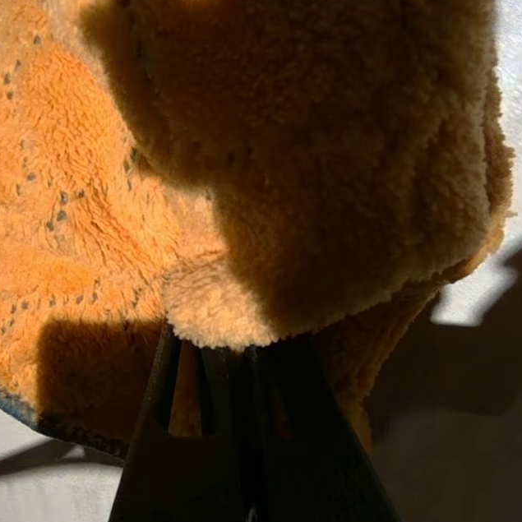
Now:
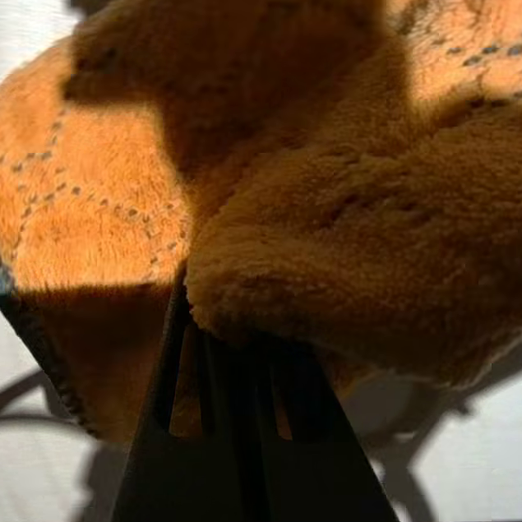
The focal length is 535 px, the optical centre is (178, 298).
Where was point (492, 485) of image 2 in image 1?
out of view
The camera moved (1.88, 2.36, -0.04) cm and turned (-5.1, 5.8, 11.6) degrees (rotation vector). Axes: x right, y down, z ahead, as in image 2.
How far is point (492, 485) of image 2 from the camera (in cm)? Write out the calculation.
In image 1: out of view, so can't triangulate
Depth by eye ≈ 19.1 cm
